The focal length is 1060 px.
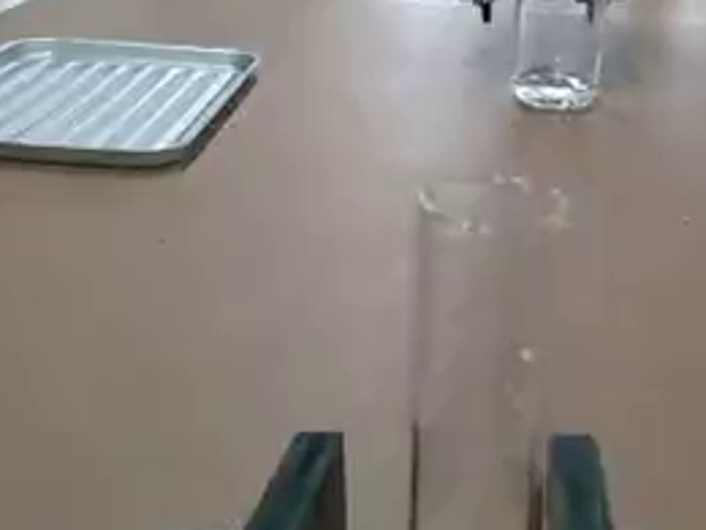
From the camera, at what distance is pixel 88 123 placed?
0.708 meters

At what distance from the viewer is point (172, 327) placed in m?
0.472

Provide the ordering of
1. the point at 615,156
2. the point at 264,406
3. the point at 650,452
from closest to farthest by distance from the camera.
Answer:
the point at 650,452, the point at 264,406, the point at 615,156

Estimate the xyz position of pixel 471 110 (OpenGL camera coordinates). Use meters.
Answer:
(0.088, 0.115, -0.771)

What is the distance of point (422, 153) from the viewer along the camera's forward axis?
679 mm

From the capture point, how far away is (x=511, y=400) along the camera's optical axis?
5.44 inches

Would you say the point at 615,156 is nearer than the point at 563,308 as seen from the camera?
No

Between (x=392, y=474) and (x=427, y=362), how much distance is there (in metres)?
0.246

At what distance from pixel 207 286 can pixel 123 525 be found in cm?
16.8

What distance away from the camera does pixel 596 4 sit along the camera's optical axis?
75.8 cm

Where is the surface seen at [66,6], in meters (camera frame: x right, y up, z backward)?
(-0.273, 0.250, -1.039)

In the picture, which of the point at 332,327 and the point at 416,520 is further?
the point at 332,327

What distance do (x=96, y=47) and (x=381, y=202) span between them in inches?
14.55

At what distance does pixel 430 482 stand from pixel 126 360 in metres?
0.320

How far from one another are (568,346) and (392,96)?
14.94 inches

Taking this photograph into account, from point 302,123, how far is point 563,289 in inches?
11.03

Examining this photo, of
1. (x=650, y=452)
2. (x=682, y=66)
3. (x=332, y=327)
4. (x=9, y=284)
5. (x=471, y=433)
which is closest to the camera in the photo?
(x=471, y=433)

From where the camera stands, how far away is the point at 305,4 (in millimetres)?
1087

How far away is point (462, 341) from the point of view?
0.135m

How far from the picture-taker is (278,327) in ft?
1.549

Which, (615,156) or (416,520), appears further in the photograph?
(615,156)

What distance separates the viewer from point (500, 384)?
13.7cm

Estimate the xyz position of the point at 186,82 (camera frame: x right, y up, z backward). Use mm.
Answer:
(-121, 136, -792)
